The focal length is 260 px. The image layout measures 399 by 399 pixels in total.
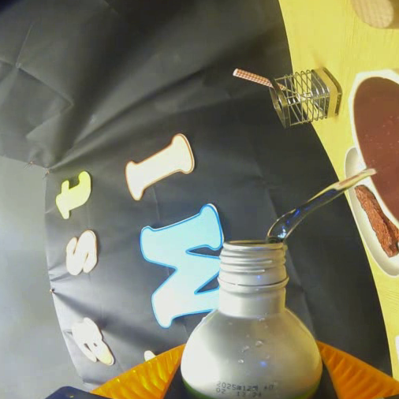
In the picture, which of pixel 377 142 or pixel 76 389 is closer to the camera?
pixel 76 389

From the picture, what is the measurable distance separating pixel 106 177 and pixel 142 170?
0.20m

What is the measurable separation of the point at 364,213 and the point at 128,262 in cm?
70.6

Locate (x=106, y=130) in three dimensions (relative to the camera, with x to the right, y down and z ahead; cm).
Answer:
(-41.5, -35.3, 104.6)

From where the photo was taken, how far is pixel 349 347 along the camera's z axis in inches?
16.43

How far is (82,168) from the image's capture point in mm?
1119

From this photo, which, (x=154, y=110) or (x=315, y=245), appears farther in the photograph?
(x=154, y=110)

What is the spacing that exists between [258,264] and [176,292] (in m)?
0.65

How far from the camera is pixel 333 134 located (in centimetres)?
44.6

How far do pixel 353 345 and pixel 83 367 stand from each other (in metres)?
1.09

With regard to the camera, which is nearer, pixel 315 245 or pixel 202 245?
pixel 315 245

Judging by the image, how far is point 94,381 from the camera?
0.78 meters

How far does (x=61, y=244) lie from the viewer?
1049 mm

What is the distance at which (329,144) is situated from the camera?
0.49 m

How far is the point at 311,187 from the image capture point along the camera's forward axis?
1.922 feet

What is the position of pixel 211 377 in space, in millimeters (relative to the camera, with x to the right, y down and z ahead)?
(1, 77, 76)

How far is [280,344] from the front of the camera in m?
0.08

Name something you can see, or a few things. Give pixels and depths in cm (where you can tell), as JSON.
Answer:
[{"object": "small wire basket", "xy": [306, 94]}, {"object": "small white dish", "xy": [397, 265], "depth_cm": 24.7}, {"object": "bottle", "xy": [251, 373], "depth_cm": 7.2}]
